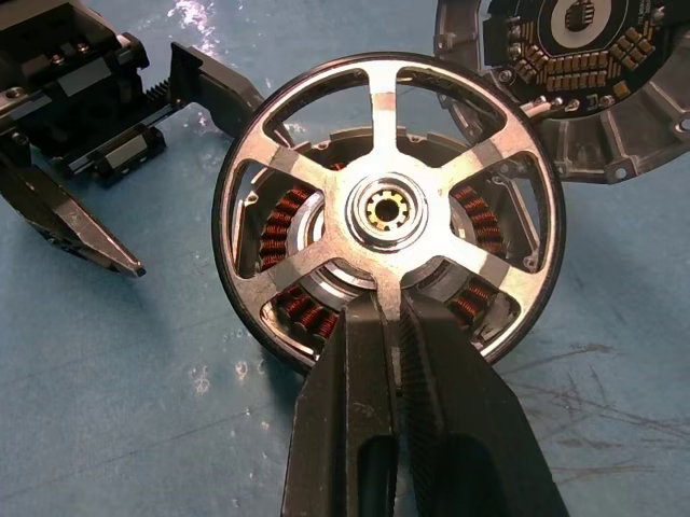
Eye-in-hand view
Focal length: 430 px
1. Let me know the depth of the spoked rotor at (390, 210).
About 9.8 cm from the camera.
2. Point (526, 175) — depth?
Estimated at 10.5 cm.
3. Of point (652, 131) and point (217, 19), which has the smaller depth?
Point (652, 131) is nearer.
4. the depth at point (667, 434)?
Its depth is about 13.0 cm.
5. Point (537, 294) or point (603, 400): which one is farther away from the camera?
Point (603, 400) lies farther out.
